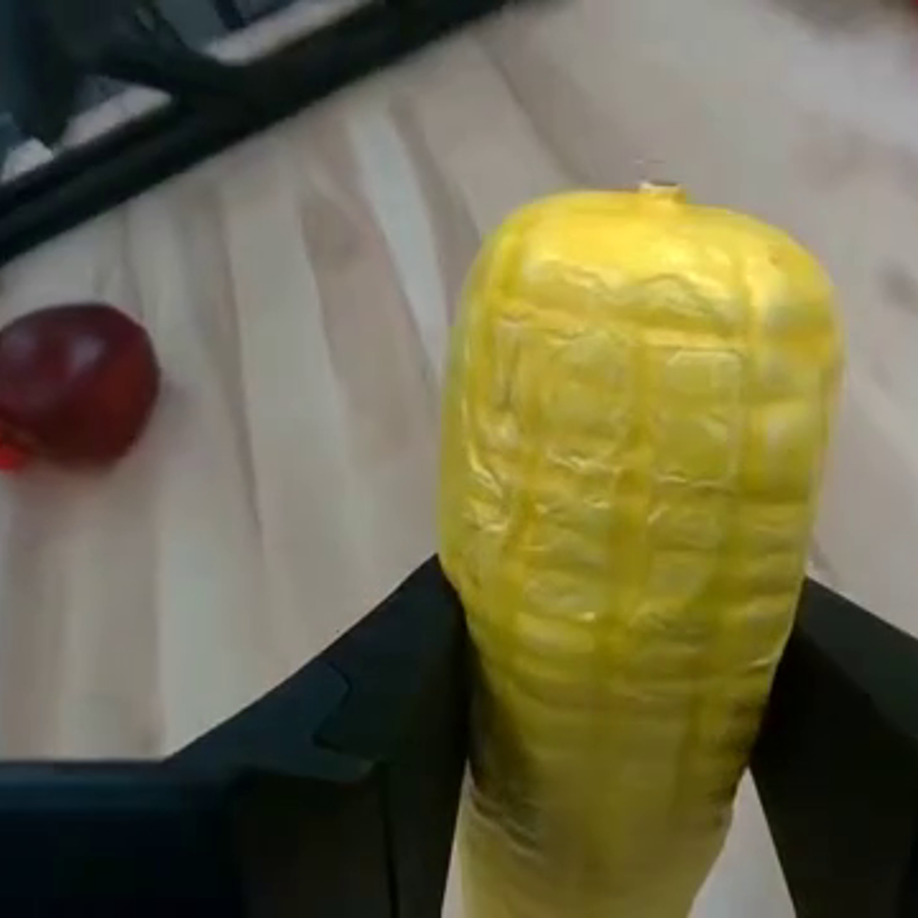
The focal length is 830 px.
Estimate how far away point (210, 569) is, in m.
0.33
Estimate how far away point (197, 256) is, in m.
0.48
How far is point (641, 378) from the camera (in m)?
0.07
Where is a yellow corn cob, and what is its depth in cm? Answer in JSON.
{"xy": [638, 485], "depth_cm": 7.1}
